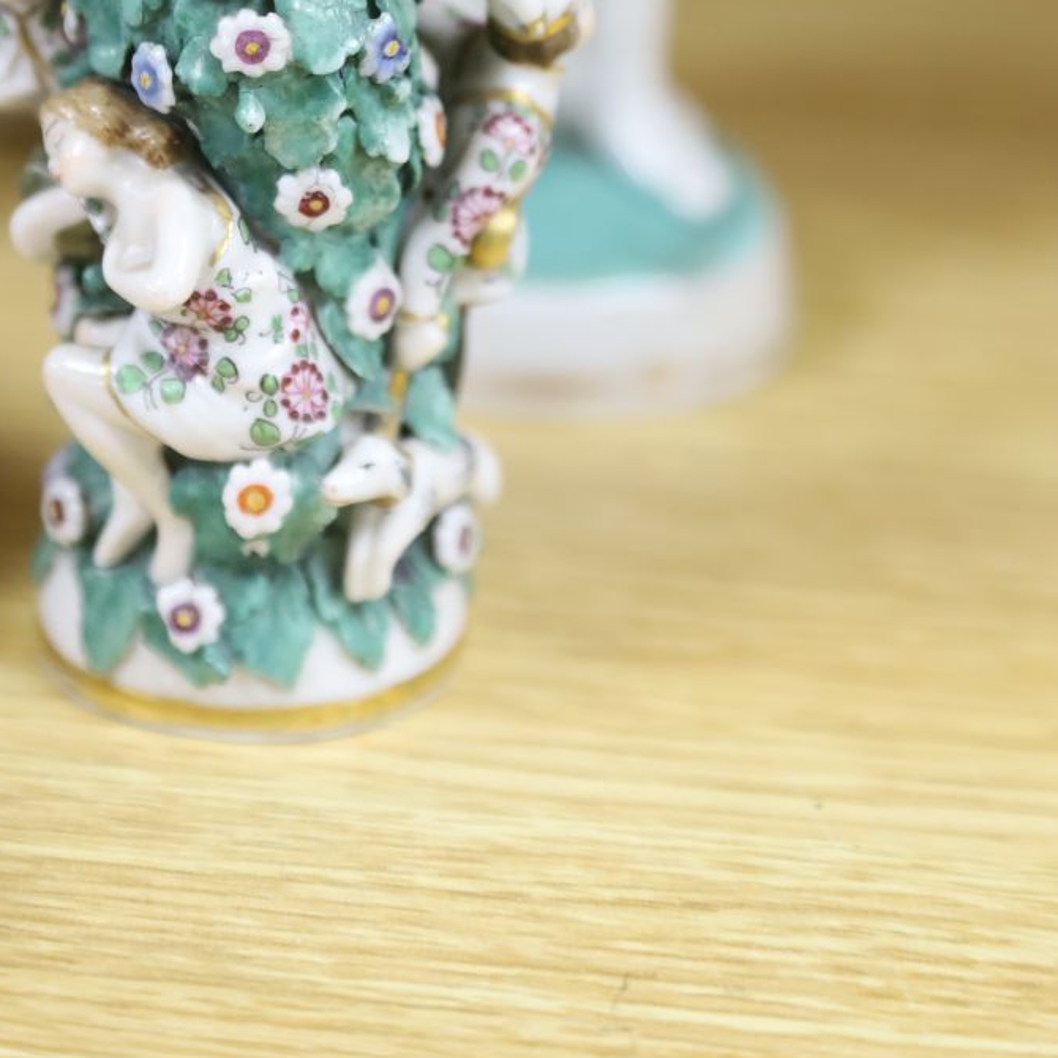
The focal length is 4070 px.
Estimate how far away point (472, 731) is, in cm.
28.4
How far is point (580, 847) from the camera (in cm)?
27.3
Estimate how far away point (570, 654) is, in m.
0.295
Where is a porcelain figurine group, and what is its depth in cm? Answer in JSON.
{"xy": [251, 183], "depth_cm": 26.9}
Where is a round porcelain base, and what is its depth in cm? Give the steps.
Pixel: (247, 692)
Endpoints: (57, 668), (441, 682)
Size in pixels = √((441 − 57)² + (682 − 668)²) = 384 px
True size ≈ 2.7 cm
Depth = focal length × true size ÷ size in pixels = 4070 × 2.7 ÷ 384 = 28.6 cm
